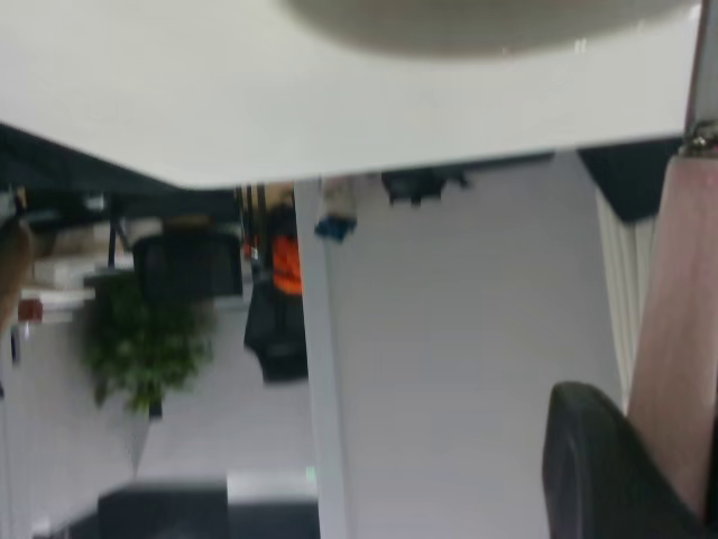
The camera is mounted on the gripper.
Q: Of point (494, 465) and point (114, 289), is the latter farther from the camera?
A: yes
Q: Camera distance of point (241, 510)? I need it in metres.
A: 4.39
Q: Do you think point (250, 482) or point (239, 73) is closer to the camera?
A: point (239, 73)
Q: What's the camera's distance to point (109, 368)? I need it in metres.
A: 4.72
